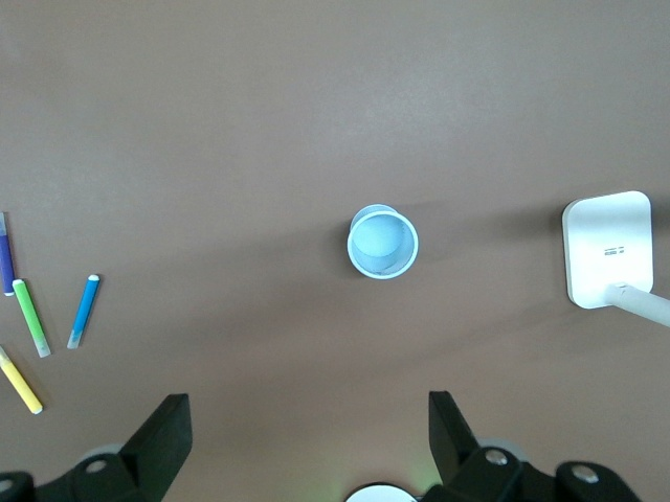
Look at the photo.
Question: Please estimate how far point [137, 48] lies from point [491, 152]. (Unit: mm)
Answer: 526

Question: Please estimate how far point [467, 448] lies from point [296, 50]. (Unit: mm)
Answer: 571

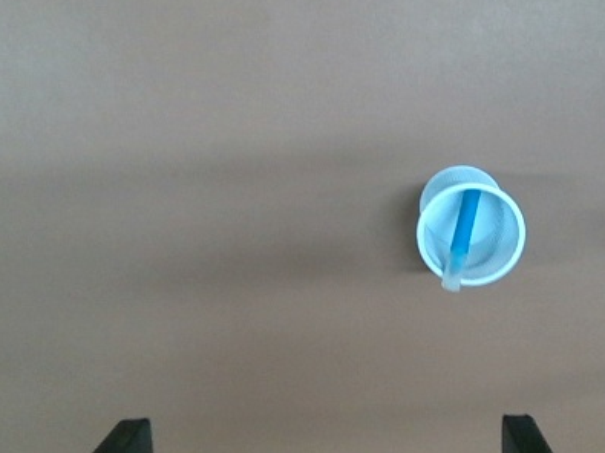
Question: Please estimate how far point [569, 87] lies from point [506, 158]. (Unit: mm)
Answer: 87

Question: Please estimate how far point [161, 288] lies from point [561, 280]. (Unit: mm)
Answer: 419

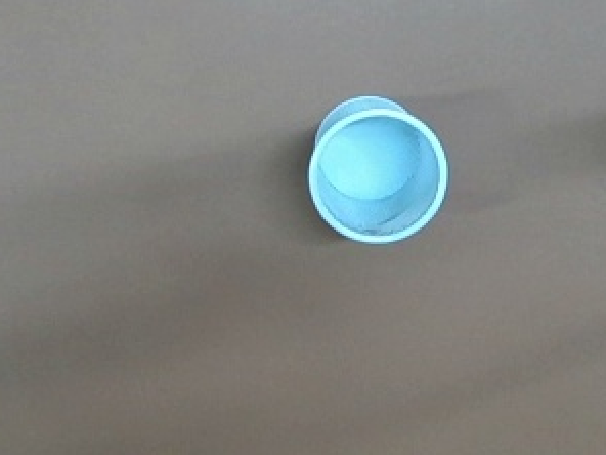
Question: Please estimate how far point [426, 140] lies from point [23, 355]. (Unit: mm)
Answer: 379

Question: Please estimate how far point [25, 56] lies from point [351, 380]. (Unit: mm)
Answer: 364

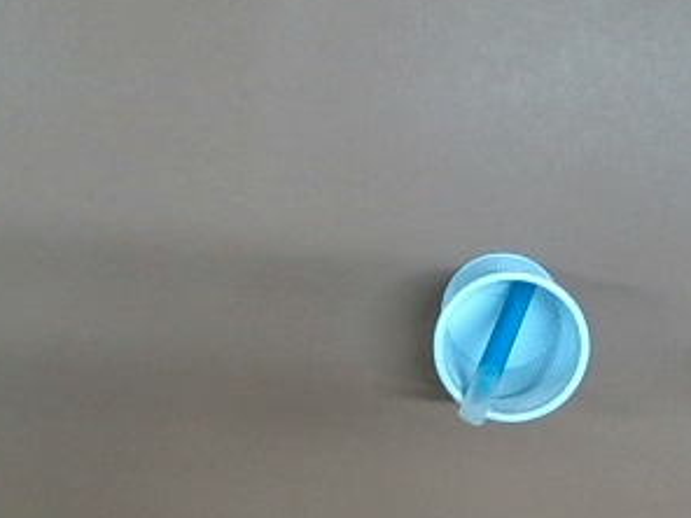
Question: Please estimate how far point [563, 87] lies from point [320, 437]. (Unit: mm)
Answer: 292

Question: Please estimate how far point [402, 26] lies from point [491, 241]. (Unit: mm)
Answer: 153

